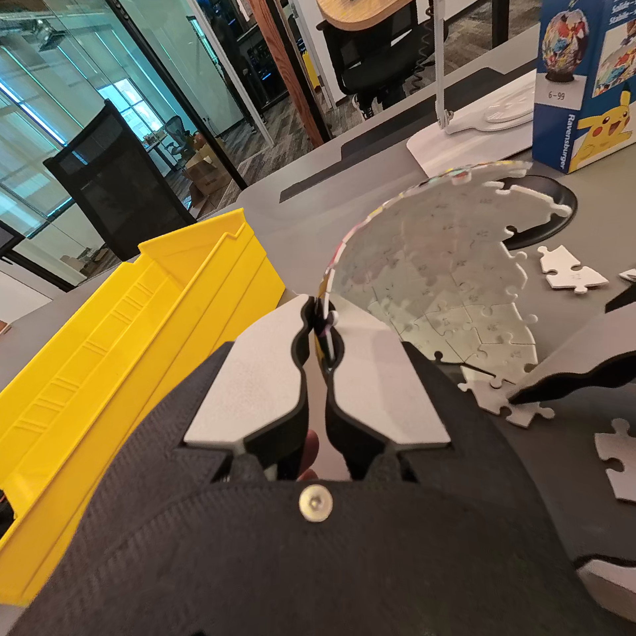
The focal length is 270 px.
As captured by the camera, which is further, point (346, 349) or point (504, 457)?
point (346, 349)

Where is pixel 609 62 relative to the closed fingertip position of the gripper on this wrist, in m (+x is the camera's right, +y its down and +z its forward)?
(0.192, -0.159, 0.034)

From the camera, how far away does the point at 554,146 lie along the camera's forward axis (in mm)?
229

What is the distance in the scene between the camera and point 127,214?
1.022 m

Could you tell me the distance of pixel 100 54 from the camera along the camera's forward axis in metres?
4.638

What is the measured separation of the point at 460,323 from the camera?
0.585 ft

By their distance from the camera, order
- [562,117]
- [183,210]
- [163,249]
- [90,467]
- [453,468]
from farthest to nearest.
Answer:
[183,210]
[163,249]
[562,117]
[90,467]
[453,468]

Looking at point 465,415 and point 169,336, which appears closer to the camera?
point 465,415

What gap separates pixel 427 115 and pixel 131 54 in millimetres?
7241

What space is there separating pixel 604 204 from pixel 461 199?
163 millimetres

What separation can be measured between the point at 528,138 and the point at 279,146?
3935 mm

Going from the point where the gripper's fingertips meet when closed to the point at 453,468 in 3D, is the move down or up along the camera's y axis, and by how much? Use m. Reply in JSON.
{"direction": "down", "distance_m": 0.043}

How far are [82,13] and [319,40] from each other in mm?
4259

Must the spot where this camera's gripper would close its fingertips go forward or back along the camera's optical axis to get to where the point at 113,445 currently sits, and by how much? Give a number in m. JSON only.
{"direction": "forward", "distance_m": 0.025}

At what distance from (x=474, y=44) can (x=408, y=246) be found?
141.12 inches

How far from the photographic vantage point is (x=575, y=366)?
112 millimetres

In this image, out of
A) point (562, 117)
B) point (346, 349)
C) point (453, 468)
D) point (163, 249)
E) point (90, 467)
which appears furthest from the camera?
point (163, 249)

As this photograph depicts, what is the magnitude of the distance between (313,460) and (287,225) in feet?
1.150

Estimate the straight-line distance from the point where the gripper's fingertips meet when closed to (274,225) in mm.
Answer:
351

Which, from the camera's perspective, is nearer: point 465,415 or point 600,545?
point 465,415

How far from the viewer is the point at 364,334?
0.098m

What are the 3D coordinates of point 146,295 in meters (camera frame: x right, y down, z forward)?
(-0.236, -0.031, 0.368)

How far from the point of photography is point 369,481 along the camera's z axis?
0.182 feet

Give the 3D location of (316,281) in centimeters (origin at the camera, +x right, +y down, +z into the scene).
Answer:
(-0.1, -4.2, 30.6)

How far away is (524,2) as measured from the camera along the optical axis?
8.279 feet

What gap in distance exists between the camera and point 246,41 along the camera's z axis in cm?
469.6

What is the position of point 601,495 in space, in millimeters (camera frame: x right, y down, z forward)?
(125, 78, 118)
